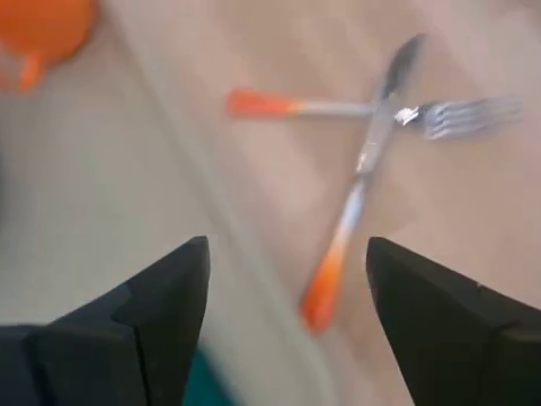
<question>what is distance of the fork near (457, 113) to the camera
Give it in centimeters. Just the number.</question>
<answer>28.1</answer>
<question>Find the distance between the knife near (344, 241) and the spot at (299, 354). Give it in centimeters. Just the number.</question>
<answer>8.2</answer>
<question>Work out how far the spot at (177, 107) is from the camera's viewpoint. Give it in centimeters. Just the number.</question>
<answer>28.0</answer>
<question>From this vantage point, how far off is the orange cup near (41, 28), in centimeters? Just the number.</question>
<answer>24.0</answer>
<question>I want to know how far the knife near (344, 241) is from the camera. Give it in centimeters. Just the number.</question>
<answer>26.4</answer>
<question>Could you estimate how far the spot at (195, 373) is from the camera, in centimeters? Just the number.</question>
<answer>24.6</answer>
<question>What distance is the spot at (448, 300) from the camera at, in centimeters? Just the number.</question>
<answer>7.3</answer>
